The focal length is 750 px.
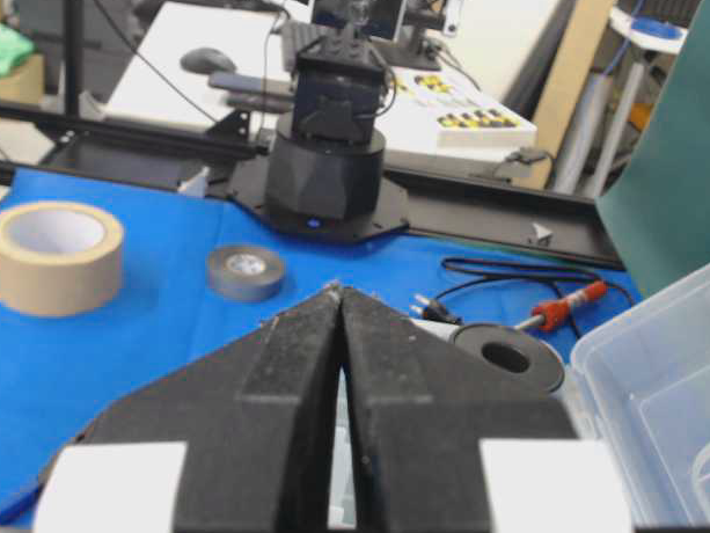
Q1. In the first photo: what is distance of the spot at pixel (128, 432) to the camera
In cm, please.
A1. approx. 8.4 cm

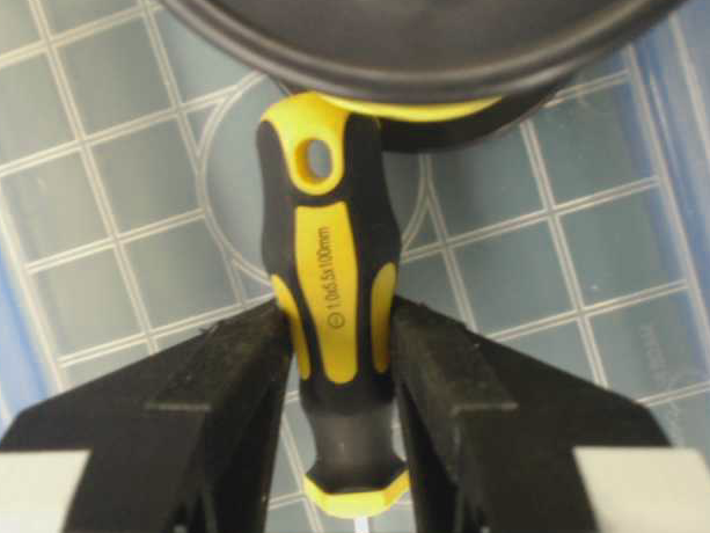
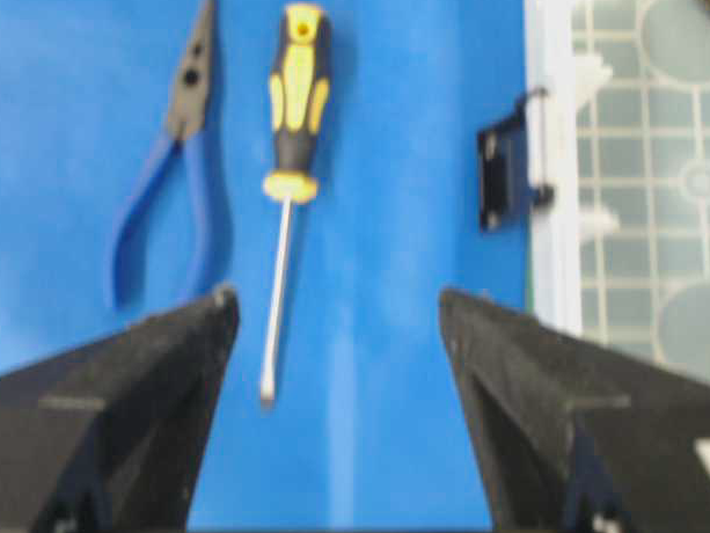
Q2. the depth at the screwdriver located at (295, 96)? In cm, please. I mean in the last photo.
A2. approx. 32.6 cm

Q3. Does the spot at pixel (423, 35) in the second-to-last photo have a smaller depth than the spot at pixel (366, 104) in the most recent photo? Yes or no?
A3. yes

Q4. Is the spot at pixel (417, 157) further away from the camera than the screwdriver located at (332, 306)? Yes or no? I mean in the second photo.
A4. yes

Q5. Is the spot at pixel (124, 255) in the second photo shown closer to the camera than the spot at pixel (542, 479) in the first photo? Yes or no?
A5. no

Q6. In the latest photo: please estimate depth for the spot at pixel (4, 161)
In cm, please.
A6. approx. 35.1 cm

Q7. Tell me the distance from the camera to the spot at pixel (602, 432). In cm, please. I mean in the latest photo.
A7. approx. 8.2 cm

